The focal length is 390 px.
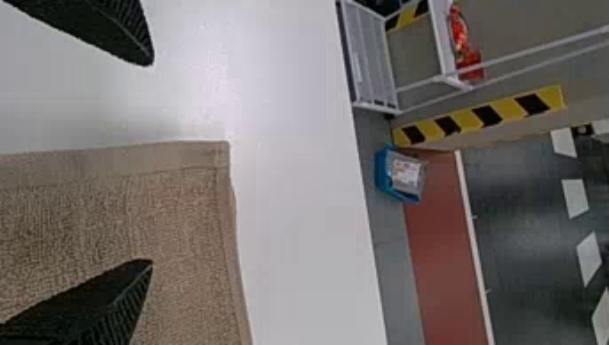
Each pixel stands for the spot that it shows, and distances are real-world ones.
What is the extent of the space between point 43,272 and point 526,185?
4581 millimetres

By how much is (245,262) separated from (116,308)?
12.6 centimetres

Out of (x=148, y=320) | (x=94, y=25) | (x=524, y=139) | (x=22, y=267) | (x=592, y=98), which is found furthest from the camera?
(x=524, y=139)

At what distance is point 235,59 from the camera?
0.296 metres

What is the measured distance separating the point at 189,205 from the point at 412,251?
6.728 feet

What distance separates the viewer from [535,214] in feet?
13.332

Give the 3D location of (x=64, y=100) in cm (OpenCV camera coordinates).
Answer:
(-12.9, -3.9, 20.5)

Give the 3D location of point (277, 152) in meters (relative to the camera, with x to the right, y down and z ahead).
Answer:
(-0.021, -0.017, 0.312)

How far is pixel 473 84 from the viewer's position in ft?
5.636

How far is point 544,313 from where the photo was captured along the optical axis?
3.638 meters

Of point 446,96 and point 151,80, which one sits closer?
point 151,80

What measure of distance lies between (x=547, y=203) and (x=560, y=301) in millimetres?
1126

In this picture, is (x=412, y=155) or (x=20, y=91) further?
(x=412, y=155)

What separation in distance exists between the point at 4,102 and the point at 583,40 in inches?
72.87

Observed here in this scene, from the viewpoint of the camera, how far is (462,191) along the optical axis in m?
2.744

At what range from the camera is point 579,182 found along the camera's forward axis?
653.8 centimetres

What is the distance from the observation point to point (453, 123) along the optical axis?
1876mm

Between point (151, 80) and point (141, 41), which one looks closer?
point (141, 41)

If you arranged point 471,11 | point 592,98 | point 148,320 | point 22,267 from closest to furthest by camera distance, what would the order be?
point 22,267, point 148,320, point 592,98, point 471,11

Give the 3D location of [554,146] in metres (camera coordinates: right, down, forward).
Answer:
(3.667, -0.379, 5.570)

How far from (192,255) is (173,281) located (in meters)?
0.018

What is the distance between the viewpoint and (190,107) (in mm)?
261

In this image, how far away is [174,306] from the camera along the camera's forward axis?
22.3 centimetres
